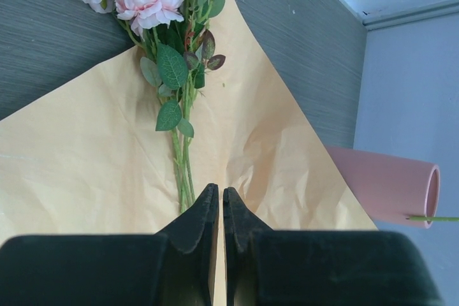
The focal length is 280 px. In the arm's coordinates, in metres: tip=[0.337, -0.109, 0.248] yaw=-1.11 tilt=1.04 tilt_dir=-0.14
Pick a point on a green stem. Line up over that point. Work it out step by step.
Green stem: pixel (415, 218)
Going straight down, the gripper lands at: (89, 160)
Offset right in the image ≈ 0.315 m
Offset up in the image ≈ -0.079 m
Image right, in the arm's axes = (cos(yaw), sin(yaw)) = (cos(-1.11), sin(-1.11)) = (0.445, -0.896)
Image up, in the arm's axes = (-sin(yaw), cos(yaw)) = (0.896, 0.445)
Move = offset right × image right + offset up × image up = 0.315 × (0.445, -0.896) + (-0.079) × (0.896, 0.445) = (0.069, -0.317) m
New position = tip + move = (0.337, -0.109) + (0.069, -0.317) = (0.406, -0.426) m
Length of the move = √(0.069² + (-0.317)²) = 0.324 m
Lined up before moving (within 0.02 m)? 0.324 ≥ 0.02, so no
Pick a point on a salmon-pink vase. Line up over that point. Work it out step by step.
Salmon-pink vase: pixel (393, 183)
Going straight down, the gripper lands at: (89, 160)
Offset right in the image ≈ 0.307 m
Offset up in the image ≈ -0.035 m
Image right, in the arm's axes = (cos(yaw), sin(yaw)) = (cos(-1.11), sin(-1.11)) = (0.445, -0.896)
Image up, in the arm's axes = (-sin(yaw), cos(yaw)) = (0.896, 0.445)
Move = offset right × image right + offset up × image up = 0.307 × (0.445, -0.896) + (-0.035) × (0.896, 0.445) = (0.105, -0.291) m
New position = tip + move = (0.337, -0.109) + (0.105, -0.291) = (0.442, -0.400) m
Length of the move = √(0.105² + (-0.291)²) = 0.309 m
Lined up before moving (within 0.02 m)? 0.309 ≥ 0.02, so no
